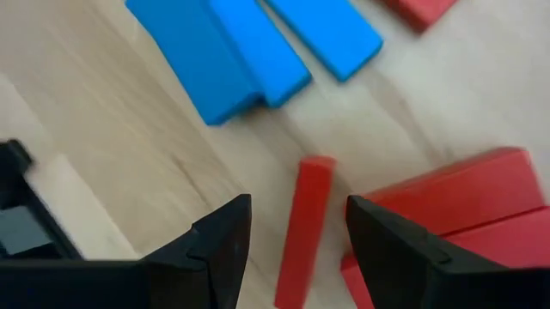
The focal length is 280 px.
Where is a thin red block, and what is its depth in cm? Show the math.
Position in the image: (305, 227)
Endpoints: (287, 229), (320, 235)
Span in the image = √((320 − 287)² + (235 − 229)²) = 34 px
Real span ≈ 1.6 cm
Depth = focal length × real span / span in the image = 280 × 1.6 / 34 = 13.2 cm
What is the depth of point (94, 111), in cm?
18.8
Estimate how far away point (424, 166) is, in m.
0.132
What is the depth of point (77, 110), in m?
0.193
